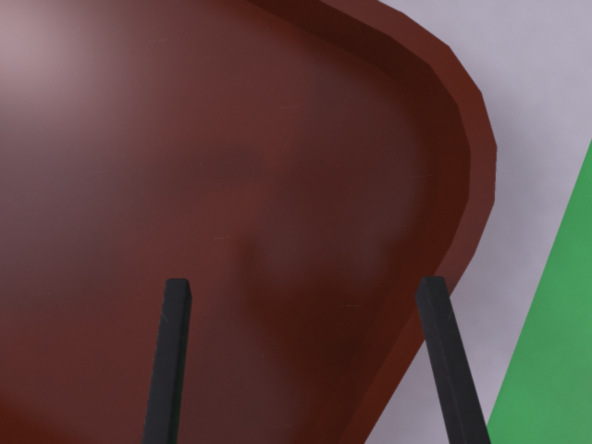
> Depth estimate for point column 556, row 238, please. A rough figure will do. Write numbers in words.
Seven inches.
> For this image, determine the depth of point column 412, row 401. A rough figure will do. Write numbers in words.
Seven inches.
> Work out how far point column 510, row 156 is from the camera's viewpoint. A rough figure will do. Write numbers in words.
Seven inches.
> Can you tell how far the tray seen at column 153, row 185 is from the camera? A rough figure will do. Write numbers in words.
Seven inches.
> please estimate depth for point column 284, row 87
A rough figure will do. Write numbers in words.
Seven inches.
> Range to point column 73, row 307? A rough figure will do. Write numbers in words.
Seven inches.
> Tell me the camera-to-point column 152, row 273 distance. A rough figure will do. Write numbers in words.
Seven inches.
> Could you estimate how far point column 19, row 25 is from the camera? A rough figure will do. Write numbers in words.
Seven inches.
